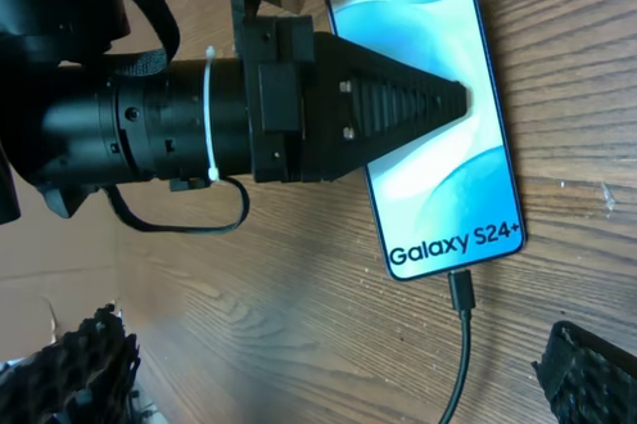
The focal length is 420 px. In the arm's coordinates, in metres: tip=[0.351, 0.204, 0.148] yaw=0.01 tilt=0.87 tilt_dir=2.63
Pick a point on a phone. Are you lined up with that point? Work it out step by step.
Phone: pixel (405, 8)
Going straight down, the gripper lands at: (578, 254)
Error right in the picture ≈ -0.064 m
Error up in the picture ≈ 0.122 m
Picture right, in the arm's axes = (cos(yaw), sin(yaw)) = (cos(0.01), sin(0.01)) = (1.000, 0.010)
Picture up, in the arm's axes = (-sin(yaw), cos(yaw)) = (-0.010, 1.000)
Move = error right × picture right + error up × picture up = -0.064 × (1.000, 0.010) + 0.122 × (-0.010, 1.000) = (-0.065, 0.121) m
New position = tip + move = (0.351, 0.204) + (-0.065, 0.121) = (0.286, 0.325) m
Distance to move = √((-0.065)² + 0.121²) = 0.137 m
Lined up (within 0.02 m)? 0.137 ≥ 0.02, so no
